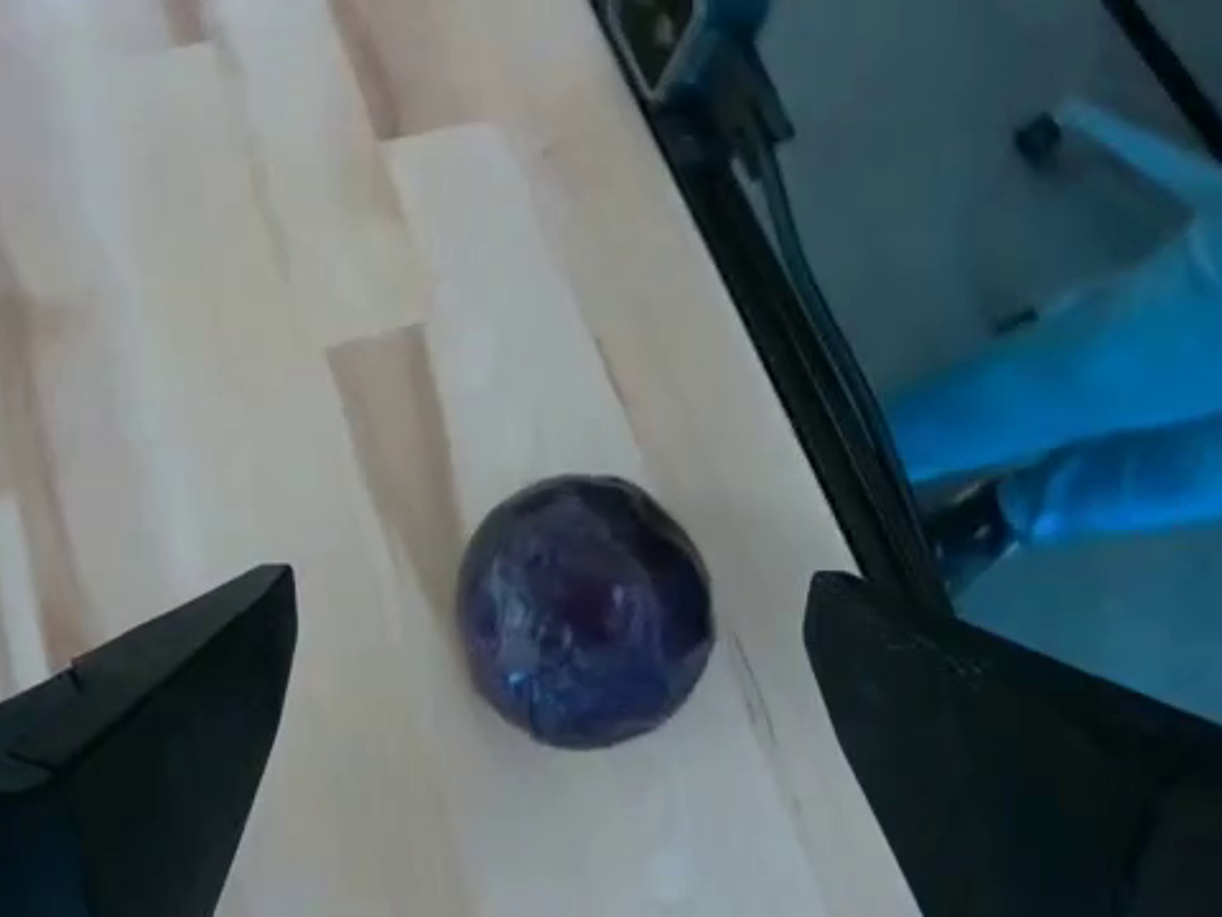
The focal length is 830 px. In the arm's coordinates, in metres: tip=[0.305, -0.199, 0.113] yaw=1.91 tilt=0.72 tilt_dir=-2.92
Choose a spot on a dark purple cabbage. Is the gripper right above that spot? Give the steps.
Dark purple cabbage: at (581, 599)
Spot straight below the gripper: (505, 681)
Offset right in the image ≈ 0.015 m
Offset up in the image ≈ 0.016 m
Image right, in the arm's axes = (cos(yaw), sin(yaw)) = (cos(1.91), sin(1.91)) = (-0.333, 0.943)
Image up, in the arm's axes = (-sin(yaw), cos(yaw)) = (-0.943, -0.333)
Move = offset right * image right + offset up * image up = 0.015 * (-0.333, 0.943) + 0.016 * (-0.943, -0.333) = (-0.020, 0.009) m
New position = tip + move = (0.305, -0.199) + (-0.020, 0.009) = (0.285, -0.190) m
Length of the move = sqrt((-0.020)^2 + 0.009^2) = 0.022 m
Lined up (within 0.02 m)? 0.022 >= 0.02, so no
